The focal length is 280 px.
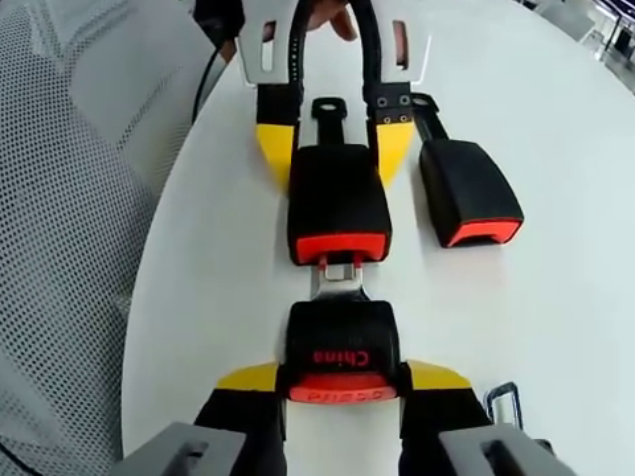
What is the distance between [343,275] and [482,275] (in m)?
0.08

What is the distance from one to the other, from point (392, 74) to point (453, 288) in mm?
118

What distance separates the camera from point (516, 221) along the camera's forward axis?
12.7 cm

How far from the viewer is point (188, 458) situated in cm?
4.8

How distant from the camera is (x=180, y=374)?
124mm

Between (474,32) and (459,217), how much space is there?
49.3 cm

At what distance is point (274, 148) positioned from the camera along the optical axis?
0.15m

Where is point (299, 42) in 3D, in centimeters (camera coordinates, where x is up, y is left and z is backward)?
(9.9, 1.0, -11.8)

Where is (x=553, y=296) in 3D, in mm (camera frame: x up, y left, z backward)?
(-37, -152, -131)

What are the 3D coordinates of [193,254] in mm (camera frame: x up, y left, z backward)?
(-9, 75, -158)

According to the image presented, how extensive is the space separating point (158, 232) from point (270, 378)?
13.1cm

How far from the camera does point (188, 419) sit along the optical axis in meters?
0.11

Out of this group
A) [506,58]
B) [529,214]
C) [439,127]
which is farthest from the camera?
[506,58]

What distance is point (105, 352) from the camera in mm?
134

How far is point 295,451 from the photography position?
105 mm

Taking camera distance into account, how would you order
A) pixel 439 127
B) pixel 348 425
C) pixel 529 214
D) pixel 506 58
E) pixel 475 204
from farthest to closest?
pixel 506 58
pixel 439 127
pixel 529 214
pixel 475 204
pixel 348 425

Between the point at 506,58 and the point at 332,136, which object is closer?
the point at 332,136

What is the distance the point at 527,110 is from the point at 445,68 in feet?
0.36

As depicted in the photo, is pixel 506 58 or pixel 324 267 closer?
pixel 324 267

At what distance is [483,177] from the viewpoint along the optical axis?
0.14m

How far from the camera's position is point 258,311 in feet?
0.46

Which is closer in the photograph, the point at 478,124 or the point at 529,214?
the point at 529,214
